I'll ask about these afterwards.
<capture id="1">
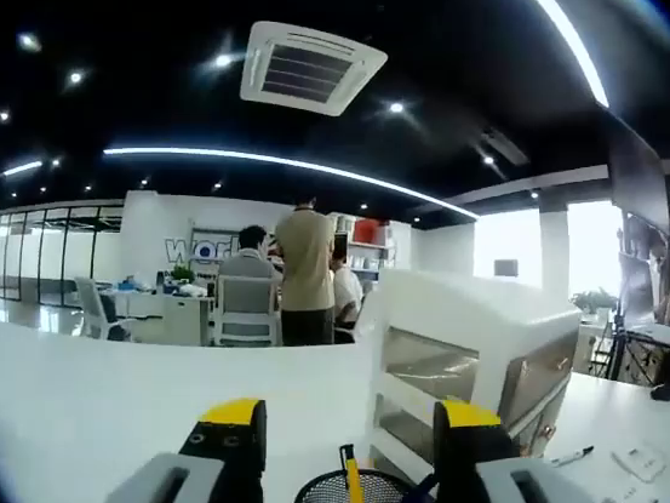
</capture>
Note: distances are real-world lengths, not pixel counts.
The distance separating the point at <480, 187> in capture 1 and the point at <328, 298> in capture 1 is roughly 3.8 m.
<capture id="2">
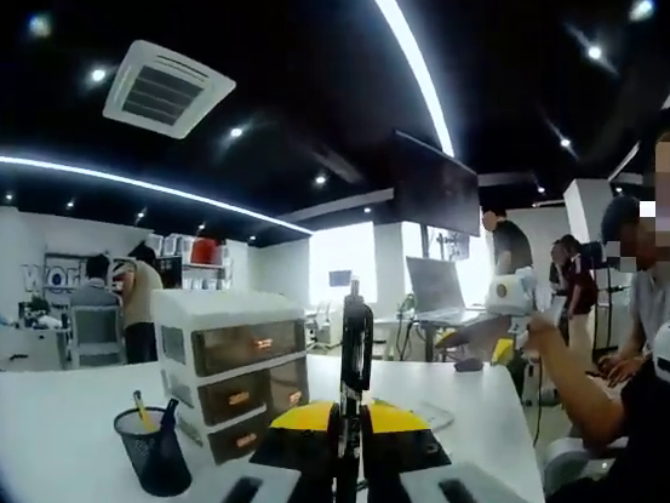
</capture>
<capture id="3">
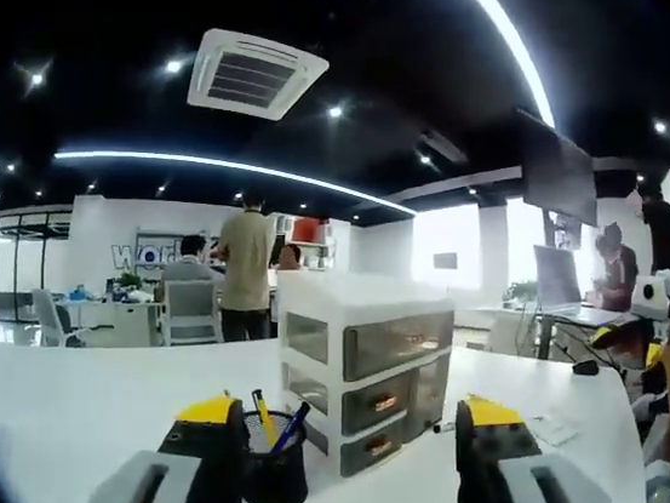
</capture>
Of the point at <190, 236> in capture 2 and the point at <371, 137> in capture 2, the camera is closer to the point at <371, 137> in capture 2.
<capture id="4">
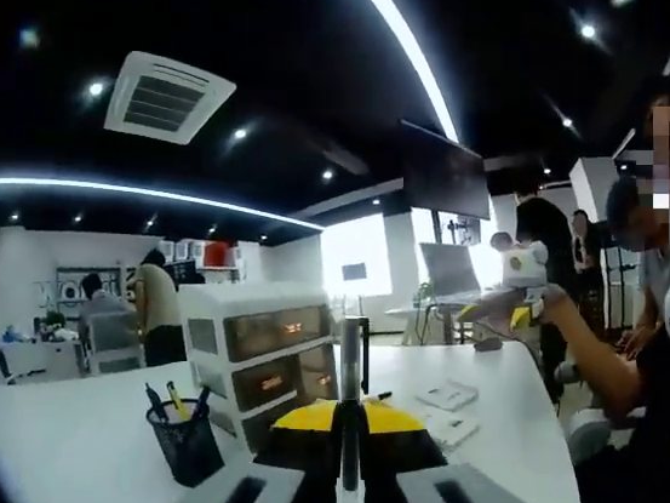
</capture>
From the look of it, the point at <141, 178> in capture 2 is 2.8 m from the camera.
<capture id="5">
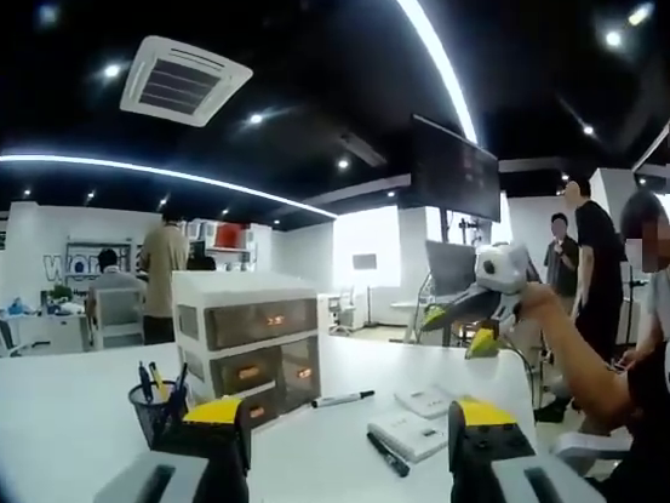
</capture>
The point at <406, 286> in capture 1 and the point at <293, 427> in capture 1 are 0.3 m apart.
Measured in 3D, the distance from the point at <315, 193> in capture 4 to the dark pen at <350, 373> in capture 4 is 4.7 m.
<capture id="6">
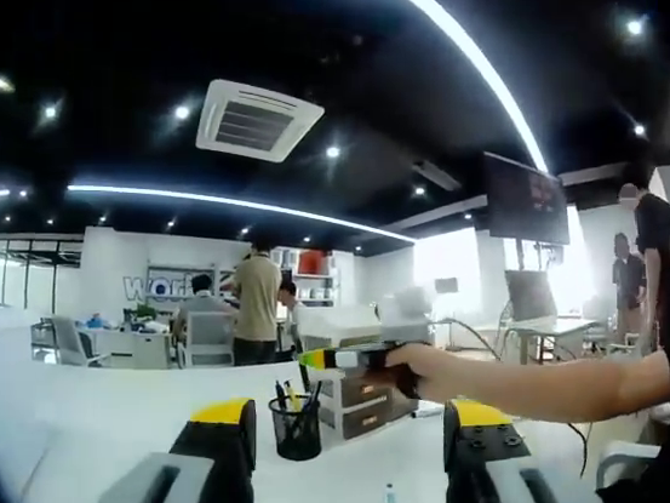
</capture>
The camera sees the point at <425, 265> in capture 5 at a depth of 4.7 m.
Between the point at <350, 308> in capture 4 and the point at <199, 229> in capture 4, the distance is 3.6 m.
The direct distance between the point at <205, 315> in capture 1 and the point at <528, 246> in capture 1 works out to 5.2 m.
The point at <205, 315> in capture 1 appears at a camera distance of 2.3 m.
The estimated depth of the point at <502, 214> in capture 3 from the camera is 4.1 m.
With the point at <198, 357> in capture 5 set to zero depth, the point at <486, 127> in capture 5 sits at 2.2 m.
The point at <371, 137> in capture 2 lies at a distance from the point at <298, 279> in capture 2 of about 3.6 m.
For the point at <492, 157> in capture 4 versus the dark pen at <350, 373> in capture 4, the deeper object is the point at <492, 157> in capture 4.
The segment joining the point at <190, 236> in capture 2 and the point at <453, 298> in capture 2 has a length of 5.3 m.
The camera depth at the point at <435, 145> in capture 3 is 3.2 m.
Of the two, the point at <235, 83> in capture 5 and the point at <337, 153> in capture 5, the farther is the point at <337, 153> in capture 5.
